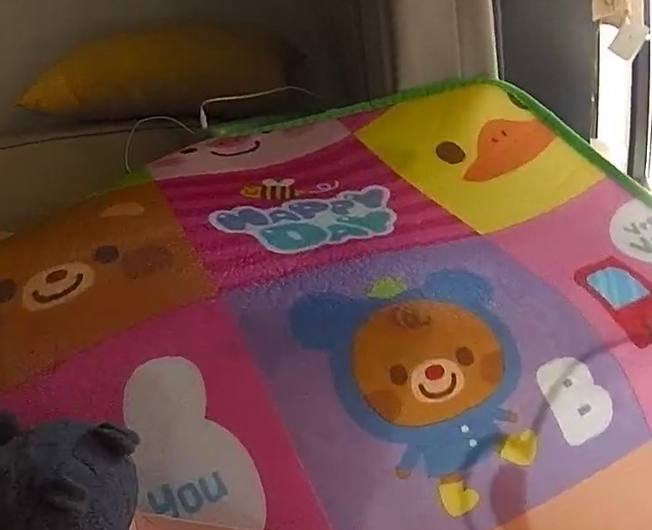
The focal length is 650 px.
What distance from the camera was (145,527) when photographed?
284 mm

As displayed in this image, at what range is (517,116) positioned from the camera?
56.2 cm

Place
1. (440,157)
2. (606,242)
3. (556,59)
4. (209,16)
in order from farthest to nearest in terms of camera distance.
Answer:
(209,16) > (556,59) > (440,157) > (606,242)

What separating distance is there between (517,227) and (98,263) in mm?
306

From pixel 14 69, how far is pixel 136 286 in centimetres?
93.6

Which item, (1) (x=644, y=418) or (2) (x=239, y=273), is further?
(2) (x=239, y=273)

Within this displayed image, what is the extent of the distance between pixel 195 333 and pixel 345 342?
0.089 m

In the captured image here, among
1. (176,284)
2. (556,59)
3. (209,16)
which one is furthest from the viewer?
(209,16)

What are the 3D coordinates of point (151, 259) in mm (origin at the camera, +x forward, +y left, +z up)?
(434, 118, 6)

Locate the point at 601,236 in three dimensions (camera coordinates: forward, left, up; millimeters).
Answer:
(455, -204, 28)

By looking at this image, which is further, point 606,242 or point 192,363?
point 606,242

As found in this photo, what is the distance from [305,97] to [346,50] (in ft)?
0.433

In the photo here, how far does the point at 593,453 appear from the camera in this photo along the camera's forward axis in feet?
1.122

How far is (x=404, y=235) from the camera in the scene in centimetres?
47.0

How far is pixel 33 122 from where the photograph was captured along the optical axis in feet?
3.688

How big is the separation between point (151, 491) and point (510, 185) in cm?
36.7

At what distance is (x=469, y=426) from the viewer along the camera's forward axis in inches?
13.73

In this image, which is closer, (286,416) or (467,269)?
(286,416)

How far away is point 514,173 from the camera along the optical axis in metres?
0.533

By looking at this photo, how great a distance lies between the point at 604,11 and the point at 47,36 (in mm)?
1084

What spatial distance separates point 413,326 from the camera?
0.378 meters

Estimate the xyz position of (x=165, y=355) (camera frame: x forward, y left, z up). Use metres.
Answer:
(0.374, 0.095, -0.052)

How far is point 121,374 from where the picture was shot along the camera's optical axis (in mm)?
369
